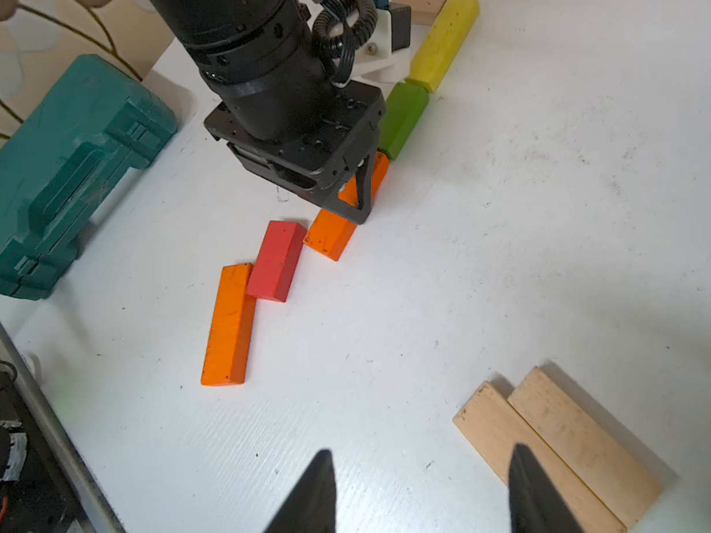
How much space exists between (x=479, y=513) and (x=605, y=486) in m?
0.07

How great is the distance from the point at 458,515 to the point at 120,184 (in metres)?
0.48

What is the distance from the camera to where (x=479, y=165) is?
280mm

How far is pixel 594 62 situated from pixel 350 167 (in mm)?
202

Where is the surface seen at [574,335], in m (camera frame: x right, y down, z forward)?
(0.129, 0.038, 0.214)

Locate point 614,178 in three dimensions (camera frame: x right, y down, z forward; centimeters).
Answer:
(16.9, -5.4, 23.1)

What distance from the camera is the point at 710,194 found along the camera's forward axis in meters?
0.20

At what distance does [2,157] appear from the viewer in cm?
51.2

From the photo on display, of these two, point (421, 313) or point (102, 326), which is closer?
point (421, 313)

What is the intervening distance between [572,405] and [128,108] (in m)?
0.48

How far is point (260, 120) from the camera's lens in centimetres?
22.0

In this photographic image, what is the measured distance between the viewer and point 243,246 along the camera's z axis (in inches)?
14.28

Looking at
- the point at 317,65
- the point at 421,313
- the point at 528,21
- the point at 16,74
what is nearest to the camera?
the point at 317,65

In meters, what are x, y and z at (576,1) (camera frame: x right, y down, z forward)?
(0.181, -0.203, 0.289)

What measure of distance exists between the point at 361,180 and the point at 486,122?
110mm

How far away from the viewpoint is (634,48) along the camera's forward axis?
0.829 ft

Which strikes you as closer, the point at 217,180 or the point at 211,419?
the point at 211,419

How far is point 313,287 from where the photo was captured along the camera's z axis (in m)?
0.31

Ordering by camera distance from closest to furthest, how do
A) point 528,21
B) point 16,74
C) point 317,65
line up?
point 317,65 < point 528,21 < point 16,74

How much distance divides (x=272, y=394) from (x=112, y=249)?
26.7 cm

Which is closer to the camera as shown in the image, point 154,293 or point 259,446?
point 259,446

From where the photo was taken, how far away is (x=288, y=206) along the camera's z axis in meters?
0.35

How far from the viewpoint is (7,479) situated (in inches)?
14.33
